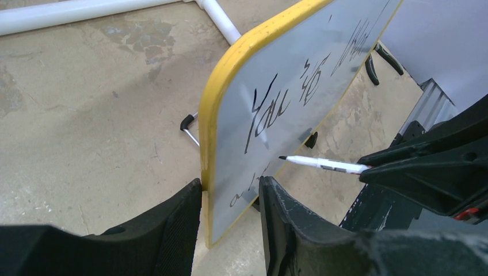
If this photo were mirrored horizontally, on which side of the gripper would the marker at <344, 167> appear, right or left?
Answer:
left
From the camera's view, if a tape measure were pulled out from the marker at <344, 167> to reach the gripper, which way would it extend, right or left?
Answer:
left
